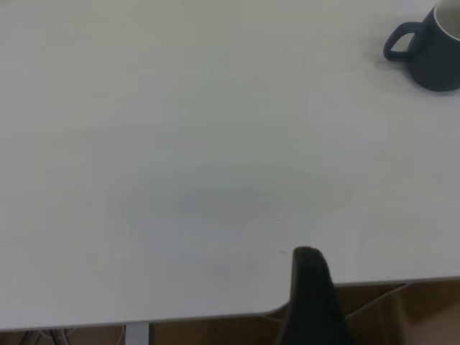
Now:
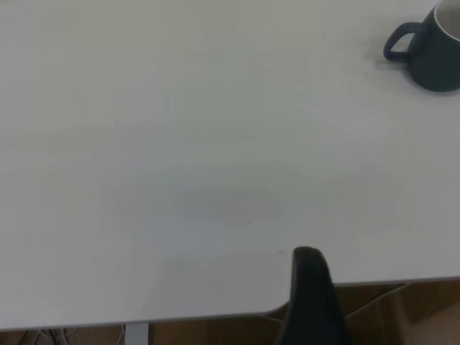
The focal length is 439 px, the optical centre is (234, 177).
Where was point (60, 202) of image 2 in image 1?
[59, 202]
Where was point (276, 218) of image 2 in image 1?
[275, 219]
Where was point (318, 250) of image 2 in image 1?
[318, 250]
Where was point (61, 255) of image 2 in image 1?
[60, 255]
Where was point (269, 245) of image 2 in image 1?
[268, 245]
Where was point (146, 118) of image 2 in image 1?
[145, 118]
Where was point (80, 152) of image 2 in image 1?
[80, 152]
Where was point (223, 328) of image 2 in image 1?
[223, 328]
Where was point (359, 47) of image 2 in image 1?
[359, 47]
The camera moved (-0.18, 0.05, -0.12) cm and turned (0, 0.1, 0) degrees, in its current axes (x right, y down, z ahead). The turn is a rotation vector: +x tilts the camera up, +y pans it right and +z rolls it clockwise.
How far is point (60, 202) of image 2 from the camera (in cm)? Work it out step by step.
In image 1: (59, 202)
Lens distortion: small
With the camera's turn undone = (59, 202) rotated by (0, -0.1, 0) degrees = (58, 202)
Shift in x = 58 - 60 = -2 px, too small to triangulate
Estimated depth ≈ 49.8 cm
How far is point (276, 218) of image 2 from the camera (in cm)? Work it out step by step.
In image 1: (275, 219)
Lens distortion: small
With the camera's turn undone = (275, 219) rotated by (0, -0.1, 0) degrees = (274, 219)
Shift in x = 274 - 276 = -2 px, too small to triangulate
Estimated depth ≈ 49.3 cm
